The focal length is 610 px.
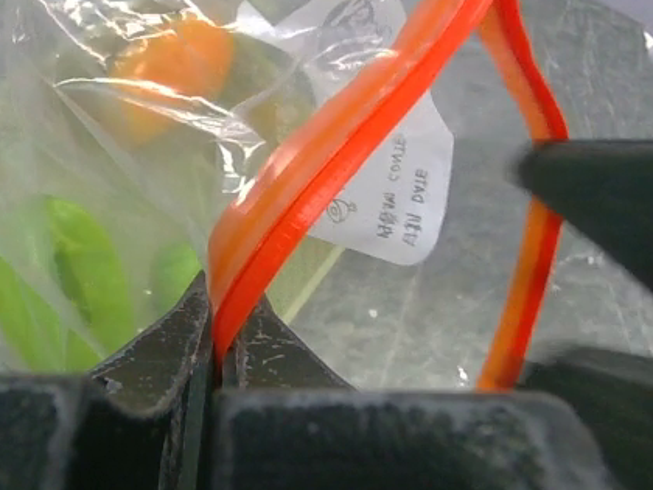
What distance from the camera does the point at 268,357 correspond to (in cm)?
9.0

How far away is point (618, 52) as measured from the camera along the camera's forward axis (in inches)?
32.98

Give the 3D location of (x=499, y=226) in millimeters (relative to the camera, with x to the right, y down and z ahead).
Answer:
(167, -19, 616)

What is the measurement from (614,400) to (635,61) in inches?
34.63

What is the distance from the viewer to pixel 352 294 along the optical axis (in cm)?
49.8

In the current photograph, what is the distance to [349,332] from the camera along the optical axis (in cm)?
48.8

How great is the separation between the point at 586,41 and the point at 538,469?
877mm

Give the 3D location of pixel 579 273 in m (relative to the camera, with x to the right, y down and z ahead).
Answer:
(0.259, 0.028, 0.662)

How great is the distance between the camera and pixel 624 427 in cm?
10.7

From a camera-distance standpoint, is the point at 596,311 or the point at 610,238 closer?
the point at 610,238

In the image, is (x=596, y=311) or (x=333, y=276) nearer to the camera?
(x=333, y=276)

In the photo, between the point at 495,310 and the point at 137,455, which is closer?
the point at 137,455

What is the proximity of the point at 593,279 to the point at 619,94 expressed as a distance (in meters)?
0.283

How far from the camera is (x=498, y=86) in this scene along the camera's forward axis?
67.6cm

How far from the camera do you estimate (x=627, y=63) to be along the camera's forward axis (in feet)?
2.762

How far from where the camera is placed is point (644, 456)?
0.352 ft

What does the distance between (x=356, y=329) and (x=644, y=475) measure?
1.265ft

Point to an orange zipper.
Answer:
(383, 92)
